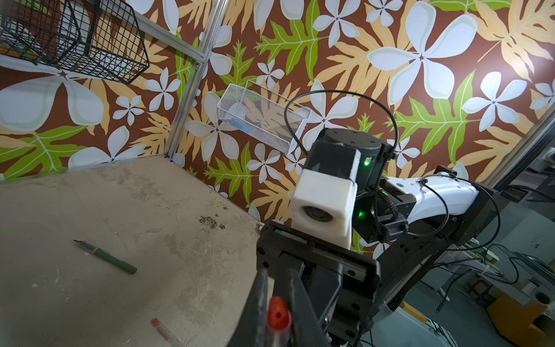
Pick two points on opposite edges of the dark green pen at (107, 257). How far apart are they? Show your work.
Actual span ≈ 13.0 cm
Opposite edges: (74, 240), (136, 272)
Span in the image = sqrt((136 - 74)^2 + (272 - 240)^2) = 70 px
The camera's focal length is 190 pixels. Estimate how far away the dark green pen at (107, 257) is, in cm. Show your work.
Depth = focal length * actual span / span in the image = 190 * 13.0 / 70 = 35.3 cm
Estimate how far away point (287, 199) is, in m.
0.76
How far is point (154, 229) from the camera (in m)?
0.47
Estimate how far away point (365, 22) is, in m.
0.58
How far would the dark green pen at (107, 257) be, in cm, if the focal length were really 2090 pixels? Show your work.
Depth = focal length * actual span / span in the image = 2090 * 13.0 / 70 = 388.1 cm
